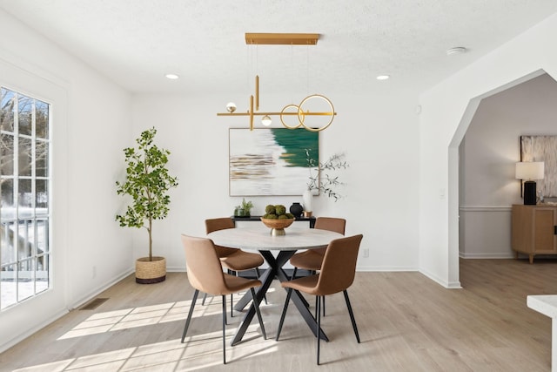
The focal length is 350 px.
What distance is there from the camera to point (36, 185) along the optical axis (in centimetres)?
292

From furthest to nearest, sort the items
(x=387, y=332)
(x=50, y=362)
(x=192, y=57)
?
(x=192, y=57)
(x=387, y=332)
(x=50, y=362)

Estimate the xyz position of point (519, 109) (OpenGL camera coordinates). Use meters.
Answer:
(3.87, 1.23, -5.57)

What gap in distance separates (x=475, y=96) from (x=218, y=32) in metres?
2.64

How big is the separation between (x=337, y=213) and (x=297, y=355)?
104 inches

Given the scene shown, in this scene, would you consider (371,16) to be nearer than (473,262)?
Yes

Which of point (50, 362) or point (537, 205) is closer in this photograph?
point (50, 362)

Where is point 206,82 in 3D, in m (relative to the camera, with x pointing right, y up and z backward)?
(-0.89, 1.28, -4.29)

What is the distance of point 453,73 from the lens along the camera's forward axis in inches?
155

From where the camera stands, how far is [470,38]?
9.79 feet

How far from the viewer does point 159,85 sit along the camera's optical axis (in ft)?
14.6

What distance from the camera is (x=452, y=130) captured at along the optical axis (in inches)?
159

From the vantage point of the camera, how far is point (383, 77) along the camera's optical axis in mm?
4109

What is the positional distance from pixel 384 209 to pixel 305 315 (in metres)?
2.53

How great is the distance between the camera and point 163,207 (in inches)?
172

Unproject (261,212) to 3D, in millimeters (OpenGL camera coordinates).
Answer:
(-240, -370, -4902)

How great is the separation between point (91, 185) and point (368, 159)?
3527 mm

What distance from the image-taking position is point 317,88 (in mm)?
4562

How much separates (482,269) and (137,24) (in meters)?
5.19

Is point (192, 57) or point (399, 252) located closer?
point (192, 57)

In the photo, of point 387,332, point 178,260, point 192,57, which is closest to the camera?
point 387,332

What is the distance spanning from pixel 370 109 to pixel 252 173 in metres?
1.90

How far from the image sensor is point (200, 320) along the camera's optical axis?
311 centimetres
